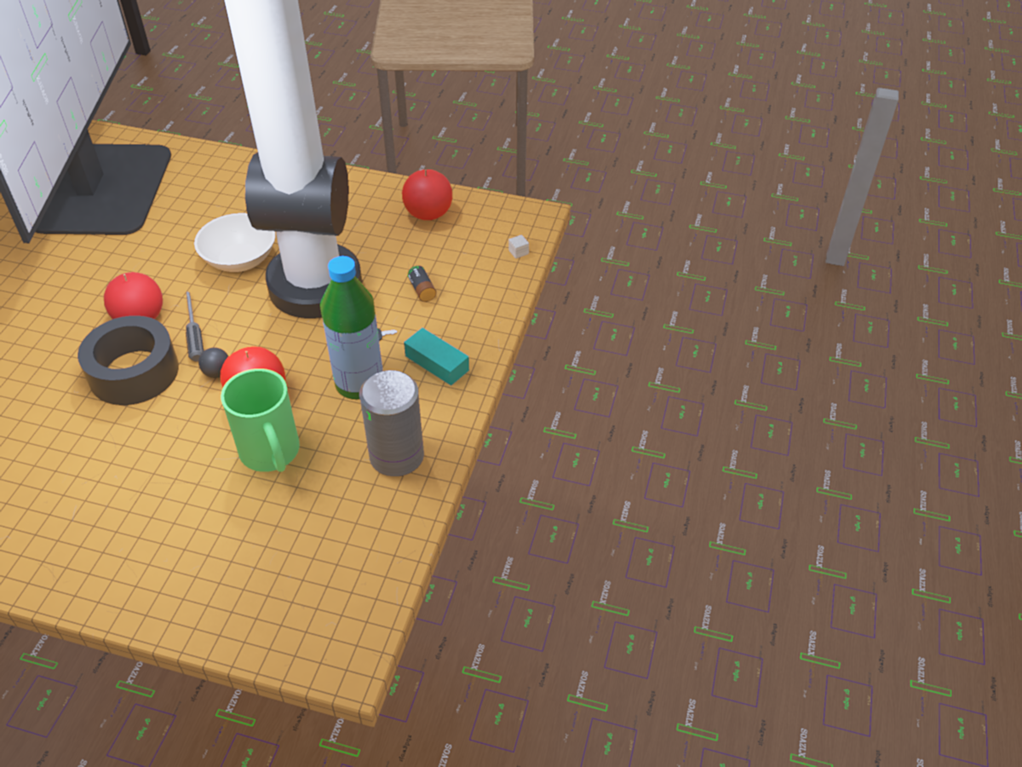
### Tell which is farther away: the cube at (519, 246) or the can at (393, 423).
(A) the cube
(B) the can
(A) the cube

### Compute the norm of the vector from the mug at (263, 429) to point (640, 131).
(A) 1.3 m
(B) 2.4 m
(B) 2.4 m

### In three-dimensional space, how far apart are the can at (393, 423) and the battery at (422, 283)?
(A) 0.5 m
(B) 0.3 m
(C) 0.7 m
(B) 0.3 m

### Say the depth of point (390, 459).
(A) 1.2 m
(B) 0.6 m
(A) 1.2 m

